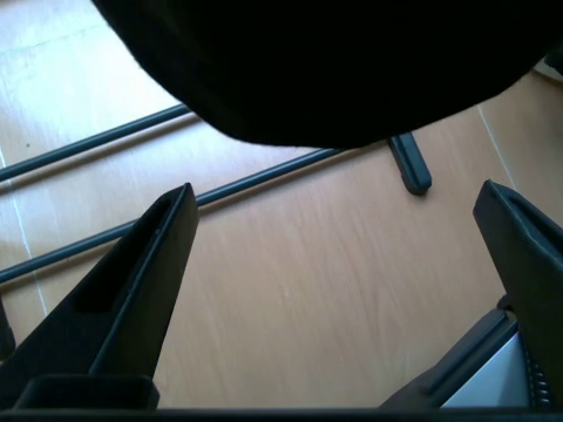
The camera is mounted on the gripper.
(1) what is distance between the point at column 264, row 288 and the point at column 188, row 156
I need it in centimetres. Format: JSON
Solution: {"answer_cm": 26.4}
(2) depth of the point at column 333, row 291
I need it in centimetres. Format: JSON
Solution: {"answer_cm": 63.5}
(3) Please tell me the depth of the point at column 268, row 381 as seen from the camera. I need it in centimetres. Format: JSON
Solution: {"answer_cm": 61.8}
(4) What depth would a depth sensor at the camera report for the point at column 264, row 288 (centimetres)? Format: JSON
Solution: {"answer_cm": 64.0}
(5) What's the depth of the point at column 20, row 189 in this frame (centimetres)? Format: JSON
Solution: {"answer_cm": 69.1}
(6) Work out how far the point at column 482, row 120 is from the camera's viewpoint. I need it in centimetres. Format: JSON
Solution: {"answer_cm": 67.1}
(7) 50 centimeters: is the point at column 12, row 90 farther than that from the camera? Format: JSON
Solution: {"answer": true}
